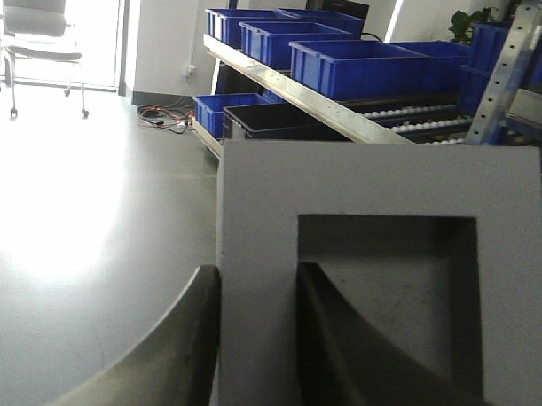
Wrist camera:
[INFO] more distant: pixel 165,290 or pixel 239,130: pixel 239,130
[INFO] range pixel 165,290 to pixel 449,301: 1.6 meters
[INFO] pixel 420,104 z-depth: 1.8 meters
[INFO] pixel 533,54 observed depth: 1.2 meters
[INFO] spatial distance pixel 136,277 to pixel 451,228: 1.7 meters
[INFO] spatial distance pixel 420,104 to pixel 239,130: 0.9 meters
[INFO] proximity winner pixel 136,277 vs pixel 451,228: pixel 451,228
